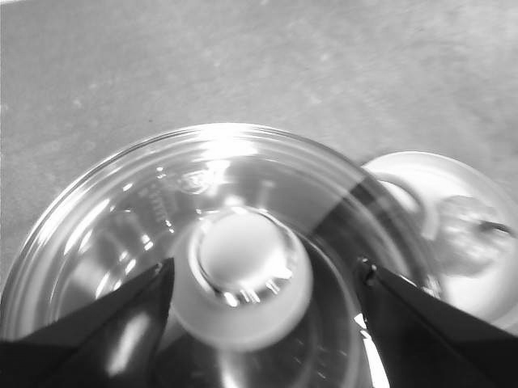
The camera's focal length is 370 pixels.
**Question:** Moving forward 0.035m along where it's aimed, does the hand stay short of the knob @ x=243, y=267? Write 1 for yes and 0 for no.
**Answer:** 0

